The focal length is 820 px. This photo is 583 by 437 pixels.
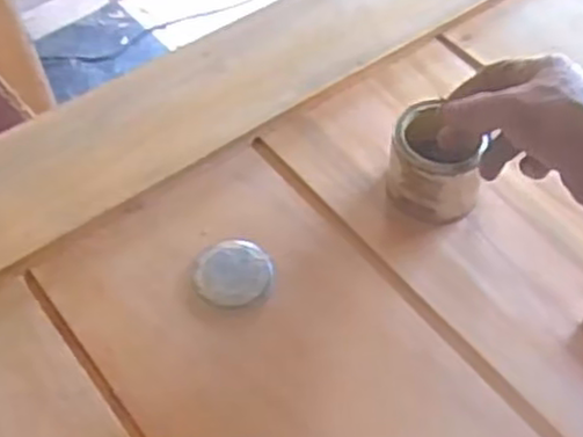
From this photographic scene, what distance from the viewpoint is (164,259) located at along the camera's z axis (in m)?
0.616

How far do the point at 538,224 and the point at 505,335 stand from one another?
0.105m

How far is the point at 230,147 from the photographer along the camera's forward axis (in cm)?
67.4

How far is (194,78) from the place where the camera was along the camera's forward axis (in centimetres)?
70.5

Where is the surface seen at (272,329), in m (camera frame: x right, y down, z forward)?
(-0.013, 0.078, 0.577)

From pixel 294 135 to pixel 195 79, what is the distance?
9.9cm

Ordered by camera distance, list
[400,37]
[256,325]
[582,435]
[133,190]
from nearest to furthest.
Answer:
[582,435] < [256,325] < [133,190] < [400,37]

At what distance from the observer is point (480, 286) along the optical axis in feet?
1.946

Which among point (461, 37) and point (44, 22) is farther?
point (44, 22)

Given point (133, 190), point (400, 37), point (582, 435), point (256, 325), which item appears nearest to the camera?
point (582, 435)

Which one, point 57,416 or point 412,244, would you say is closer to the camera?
point 57,416

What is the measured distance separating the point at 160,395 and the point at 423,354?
179 millimetres

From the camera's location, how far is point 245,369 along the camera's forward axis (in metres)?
0.559

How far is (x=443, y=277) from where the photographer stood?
0.596 metres

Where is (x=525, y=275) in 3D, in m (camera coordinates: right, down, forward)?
(0.172, 0.042, 0.599)

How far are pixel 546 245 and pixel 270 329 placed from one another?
21.9cm

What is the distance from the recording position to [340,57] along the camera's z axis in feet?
2.380

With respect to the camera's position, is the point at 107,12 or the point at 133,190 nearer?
the point at 133,190

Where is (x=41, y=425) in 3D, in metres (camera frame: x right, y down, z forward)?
(-0.164, 0.136, 0.542)

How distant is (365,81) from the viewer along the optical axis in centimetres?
72.5

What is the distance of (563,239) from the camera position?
2.026 ft

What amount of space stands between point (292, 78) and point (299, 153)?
0.244 feet

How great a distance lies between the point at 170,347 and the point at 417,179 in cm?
21.3
